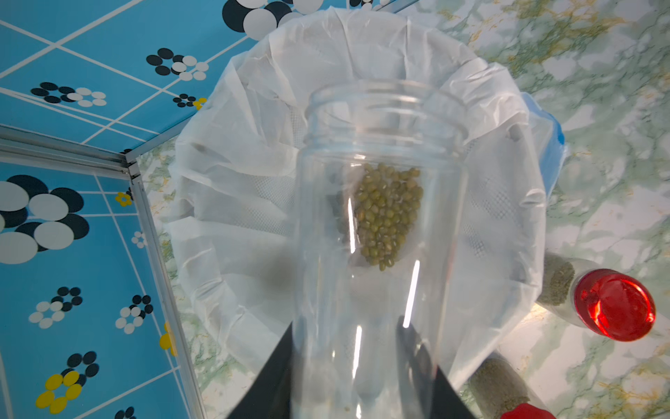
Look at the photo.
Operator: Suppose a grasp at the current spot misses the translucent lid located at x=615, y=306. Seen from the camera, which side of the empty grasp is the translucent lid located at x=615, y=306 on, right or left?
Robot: Right.
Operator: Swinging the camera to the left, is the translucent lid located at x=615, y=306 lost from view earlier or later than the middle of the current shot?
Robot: Earlier.
